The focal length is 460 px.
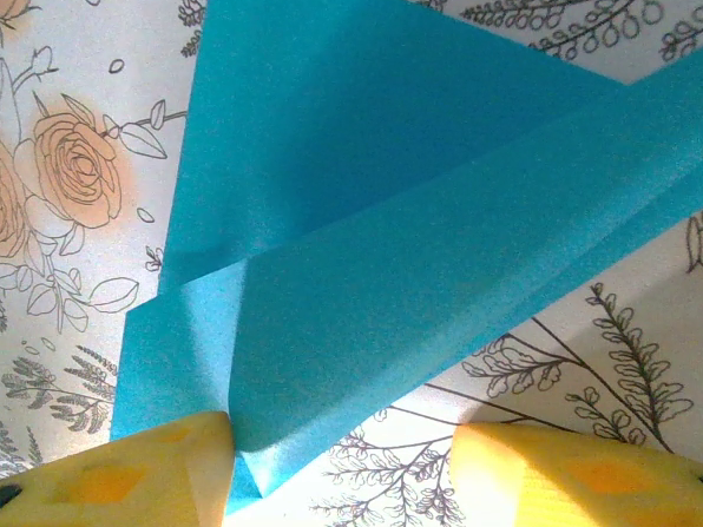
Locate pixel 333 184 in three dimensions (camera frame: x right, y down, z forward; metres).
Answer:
(-0.003, -0.013, 0.076)

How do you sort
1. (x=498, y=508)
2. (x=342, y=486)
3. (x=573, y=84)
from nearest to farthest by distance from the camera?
(x=573, y=84), (x=498, y=508), (x=342, y=486)

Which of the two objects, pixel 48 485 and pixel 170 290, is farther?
pixel 170 290

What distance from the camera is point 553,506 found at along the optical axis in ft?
0.210

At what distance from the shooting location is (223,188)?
0.086 m

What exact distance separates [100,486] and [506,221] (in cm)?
7.2

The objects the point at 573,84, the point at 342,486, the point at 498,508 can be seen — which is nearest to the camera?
the point at 573,84

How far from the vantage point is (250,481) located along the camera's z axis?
0.357ft

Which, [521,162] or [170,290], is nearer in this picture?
[521,162]

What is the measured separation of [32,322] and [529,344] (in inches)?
5.33

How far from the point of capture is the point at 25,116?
4.02 inches

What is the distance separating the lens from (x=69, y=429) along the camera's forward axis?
14.9 cm

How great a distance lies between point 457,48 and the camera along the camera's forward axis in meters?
0.062

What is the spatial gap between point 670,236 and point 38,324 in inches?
6.02

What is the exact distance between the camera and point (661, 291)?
65mm

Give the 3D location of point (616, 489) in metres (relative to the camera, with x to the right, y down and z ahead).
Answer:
(0.036, 0.031, 0.063)

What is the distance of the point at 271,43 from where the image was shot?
0.237ft

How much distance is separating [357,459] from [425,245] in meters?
0.055

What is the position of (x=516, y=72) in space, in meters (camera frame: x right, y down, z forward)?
(0.022, -0.026, 0.061)

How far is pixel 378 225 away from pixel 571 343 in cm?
3.6

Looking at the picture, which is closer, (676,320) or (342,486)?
(676,320)

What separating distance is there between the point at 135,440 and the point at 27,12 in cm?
8.6

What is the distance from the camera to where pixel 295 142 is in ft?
0.251
